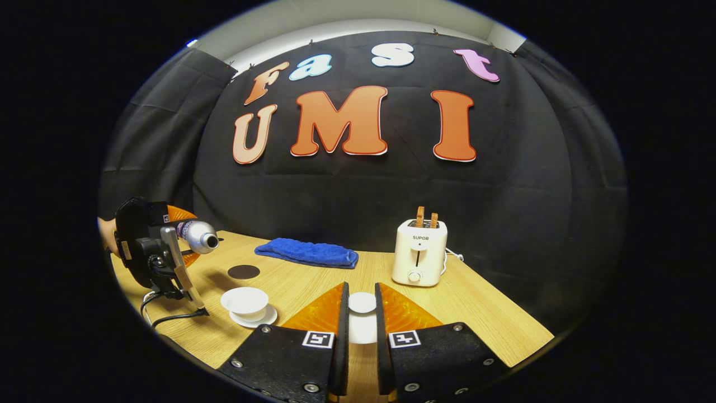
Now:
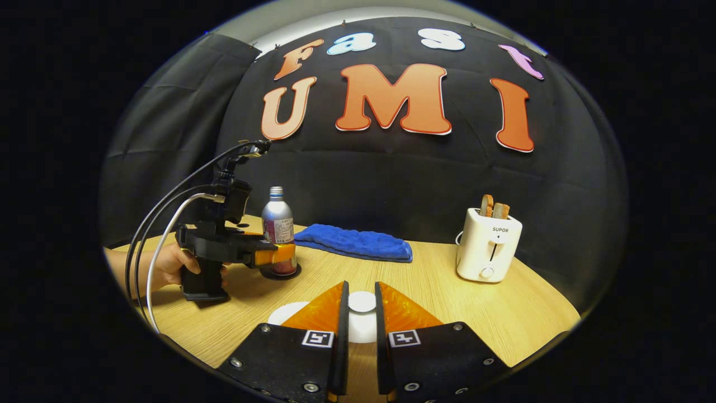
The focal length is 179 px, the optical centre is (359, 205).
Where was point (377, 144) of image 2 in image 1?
[324, 167]
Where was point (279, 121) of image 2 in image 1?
[247, 146]
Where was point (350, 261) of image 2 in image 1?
[301, 268]
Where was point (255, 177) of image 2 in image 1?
[228, 198]
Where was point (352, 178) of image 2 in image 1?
[305, 197]
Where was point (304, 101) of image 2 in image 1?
[266, 128]
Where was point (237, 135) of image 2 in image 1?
[213, 157]
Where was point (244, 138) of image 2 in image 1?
[219, 160]
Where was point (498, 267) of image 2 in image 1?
[426, 272]
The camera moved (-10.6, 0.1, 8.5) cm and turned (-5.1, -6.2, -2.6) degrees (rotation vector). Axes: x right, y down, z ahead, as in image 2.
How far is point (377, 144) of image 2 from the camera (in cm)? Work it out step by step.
Match in image 1: (324, 167)
Lens distortion: too large to triangulate
Depth ≈ 51.8 cm
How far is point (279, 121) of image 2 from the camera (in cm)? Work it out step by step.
Match in image 1: (247, 146)
Lens distortion: too large to triangulate
Depth ≈ 61.4 cm
